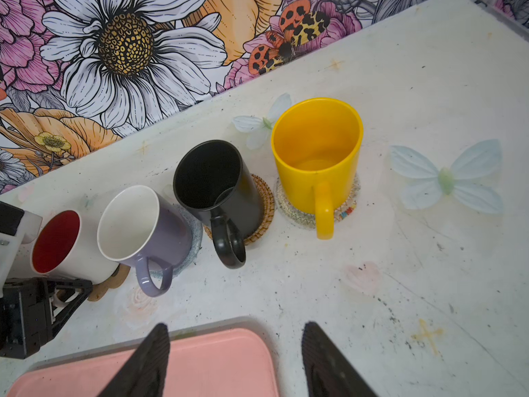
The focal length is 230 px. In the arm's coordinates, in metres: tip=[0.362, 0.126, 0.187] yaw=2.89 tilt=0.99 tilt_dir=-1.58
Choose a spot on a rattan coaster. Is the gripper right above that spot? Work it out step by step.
Rattan coaster: at (267, 190)
Where the gripper would land: (291, 331)
Offset right in the image ≈ -0.012 m
Offset up in the image ≈ 0.164 m
Image right, in the arm's axes = (cos(yaw), sin(yaw)) = (cos(2.89), sin(2.89)) = (-0.969, 0.249)
Image up, in the arm's axes = (-sin(yaw), cos(yaw)) = (-0.249, -0.969)
Move = offset right * image right + offset up * image up = -0.012 * (-0.969, 0.249) + 0.164 * (-0.249, -0.969) = (-0.029, -0.162) m
New position = tip + move = (0.362, 0.126) + (-0.029, -0.162) = (0.333, -0.036) m
Distance to move = sqrt((-0.029)^2 + (-0.162)^2) = 0.165 m
Lined up (within 0.02 m)? 0.165 >= 0.02, so no
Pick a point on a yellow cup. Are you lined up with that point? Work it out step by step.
Yellow cup: at (317, 130)
Where the gripper would land: (291, 331)
Offset right in the image ≈ 0.060 m
Offset up in the image ≈ 0.184 m
Image right, in the arm's axes = (cos(yaw), sin(yaw)) = (cos(2.89), sin(2.89)) = (-0.969, 0.249)
Image up, in the arm's axes = (-sin(yaw), cos(yaw)) = (-0.249, -0.969)
Move = offset right * image right + offset up * image up = 0.060 * (-0.969, 0.249) + 0.184 * (-0.249, -0.969) = (-0.104, -0.163) m
New position = tip + move = (0.362, 0.126) + (-0.104, -0.163) = (0.258, -0.037) m
Distance to move = sqrt((-0.104)^2 + (-0.163)^2) = 0.193 m
Lined up (within 0.02 m)? 0.193 >= 0.02, so no
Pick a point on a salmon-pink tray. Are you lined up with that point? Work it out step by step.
Salmon-pink tray: at (220, 363)
Where the gripper would land: (291, 331)
Offset right in the image ≈ -0.082 m
Offset up in the image ≈ -0.028 m
Image right, in the arm's axes = (cos(yaw), sin(yaw)) = (cos(2.89), sin(2.89)) = (-0.969, 0.249)
Image up, in the arm's axes = (-sin(yaw), cos(yaw)) = (-0.249, -0.969)
Move = offset right * image right + offset up * image up = -0.082 * (-0.969, 0.249) + (-0.028) * (-0.249, -0.969) = (0.086, 0.007) m
New position = tip + move = (0.362, 0.126) + (0.086, 0.007) = (0.448, 0.133) m
Distance to move = sqrt(0.086^2 + 0.007^2) = 0.086 m
Lined up (within 0.02 m)? 0.086 >= 0.02, so no
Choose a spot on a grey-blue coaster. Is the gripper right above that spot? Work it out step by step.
Grey-blue coaster: at (188, 259)
Where the gripper would land: (291, 331)
Offset right in the image ≈ -0.130 m
Offset up in the image ≈ 0.084 m
Image right, in the arm's axes = (cos(yaw), sin(yaw)) = (cos(2.89), sin(2.89)) = (-0.969, 0.249)
Image up, in the arm's axes = (-sin(yaw), cos(yaw)) = (-0.249, -0.969)
Move = offset right * image right + offset up * image up = -0.130 * (-0.969, 0.249) + 0.084 * (-0.249, -0.969) = (0.105, -0.114) m
New position = tip + move = (0.362, 0.126) + (0.105, -0.114) = (0.467, 0.012) m
Distance to move = sqrt(0.105^2 + (-0.114)^2) = 0.155 m
Lined up (within 0.02 m)? 0.155 >= 0.02, so no
